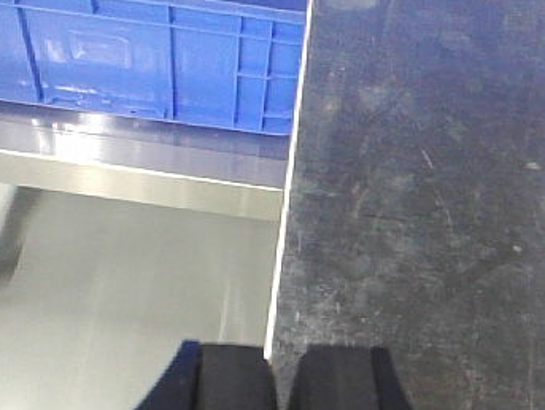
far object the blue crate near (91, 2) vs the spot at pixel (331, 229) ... blue crate near (91, 2)
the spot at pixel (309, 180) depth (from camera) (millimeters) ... 302
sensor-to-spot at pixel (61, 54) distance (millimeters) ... 778
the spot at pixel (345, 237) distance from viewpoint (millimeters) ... 288
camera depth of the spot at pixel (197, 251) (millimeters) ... 1272
